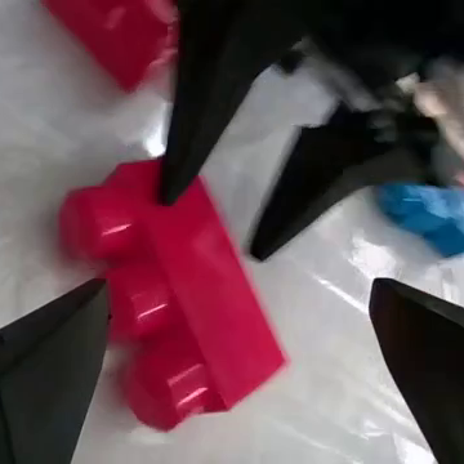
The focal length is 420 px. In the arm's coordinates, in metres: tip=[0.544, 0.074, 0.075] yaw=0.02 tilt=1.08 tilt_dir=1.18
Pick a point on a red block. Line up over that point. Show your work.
Red block: pixel (186, 309)
Going straight down, the gripper lands at: (143, 351)
Offset right in the picture ≈ 0.008 m
Offset up in the picture ≈ 0.013 m
Picture right, in the arm's axes = (cos(yaw), sin(yaw)) = (cos(0.02), sin(0.02)) = (1.000, 0.020)
Picture up, in the arm's axes = (-sin(yaw), cos(yaw)) = (-0.020, 1.000)
Move = offset right × picture right + offset up × picture up = 0.008 × (1.000, 0.020) + 0.013 × (-0.020, 1.000) = (0.008, 0.013) m
Goal = tip + move = (0.544, 0.074) + (0.008, 0.013) = (0.552, 0.087) m
Distance to move = √(0.008² + 0.013²) = 0.015 m
Lined up to begin with (within 0.02 m)? 0.015 < 0.02, so yes
